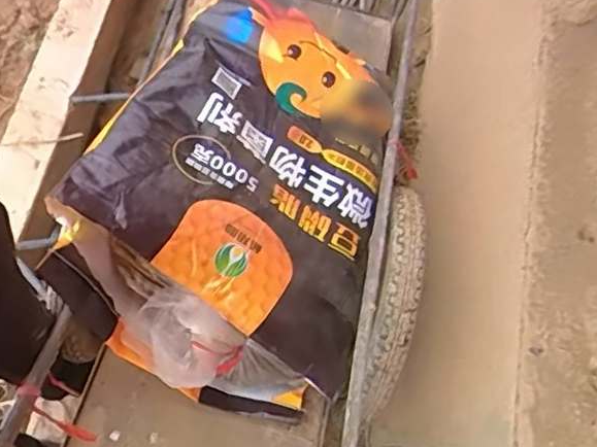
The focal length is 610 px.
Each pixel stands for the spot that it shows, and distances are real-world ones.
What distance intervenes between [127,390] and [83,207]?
0.324 meters

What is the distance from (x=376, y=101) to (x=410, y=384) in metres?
0.578

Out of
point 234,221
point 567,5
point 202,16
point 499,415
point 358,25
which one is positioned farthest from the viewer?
point 358,25

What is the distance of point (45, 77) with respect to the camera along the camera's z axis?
1485mm

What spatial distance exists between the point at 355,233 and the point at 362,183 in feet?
0.307

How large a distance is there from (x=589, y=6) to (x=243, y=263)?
2.780ft

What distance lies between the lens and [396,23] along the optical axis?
5.173ft

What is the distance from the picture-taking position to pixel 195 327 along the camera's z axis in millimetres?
816

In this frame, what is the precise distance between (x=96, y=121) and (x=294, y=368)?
0.947 m

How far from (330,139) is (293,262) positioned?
24.3 cm

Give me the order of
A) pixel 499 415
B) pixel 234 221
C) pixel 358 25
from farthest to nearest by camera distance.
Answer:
pixel 358 25 → pixel 499 415 → pixel 234 221

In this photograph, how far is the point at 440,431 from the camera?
3.522 ft

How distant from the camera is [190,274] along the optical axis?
0.822m

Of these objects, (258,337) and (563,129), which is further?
(563,129)

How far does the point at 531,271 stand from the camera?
100.1 centimetres

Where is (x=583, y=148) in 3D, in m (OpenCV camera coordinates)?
(0.516, -0.136, 1.109)

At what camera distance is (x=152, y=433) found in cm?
91.4

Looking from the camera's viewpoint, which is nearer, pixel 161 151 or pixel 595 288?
pixel 161 151

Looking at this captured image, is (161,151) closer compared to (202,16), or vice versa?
(161,151)

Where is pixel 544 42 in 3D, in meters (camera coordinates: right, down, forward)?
(0.466, -0.343, 1.157)

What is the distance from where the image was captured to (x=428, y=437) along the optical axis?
1.088m

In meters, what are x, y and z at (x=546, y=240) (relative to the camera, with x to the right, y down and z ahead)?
(0.412, 0.028, 1.015)

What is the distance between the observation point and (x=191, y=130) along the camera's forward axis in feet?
2.941
